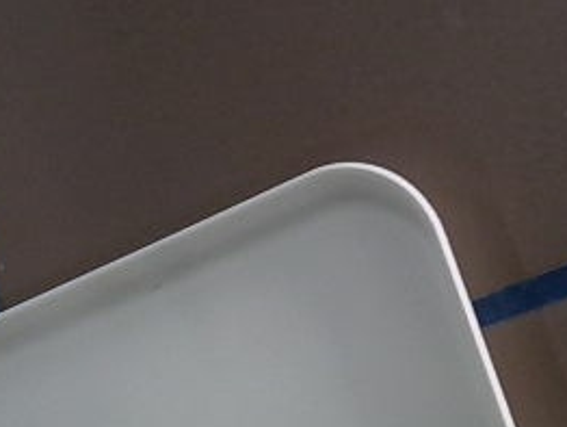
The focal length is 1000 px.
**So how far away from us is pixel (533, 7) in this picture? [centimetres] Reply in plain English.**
From the lens, pixel (533, 7) is about 31.0cm away.

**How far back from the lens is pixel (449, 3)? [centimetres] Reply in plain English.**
Pixel (449, 3) appears at a camera distance of 32.1cm.

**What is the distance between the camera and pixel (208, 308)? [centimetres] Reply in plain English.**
Seen from the camera, pixel (208, 308) lies at a depth of 35.1cm.

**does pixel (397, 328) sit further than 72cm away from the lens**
no

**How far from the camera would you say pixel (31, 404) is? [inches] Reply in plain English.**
Along the camera's viewing axis, pixel (31, 404) is 14.9in out.

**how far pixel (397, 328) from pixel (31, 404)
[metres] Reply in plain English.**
The real-world distance between pixel (397, 328) and pixel (31, 404) is approximately 0.146m.

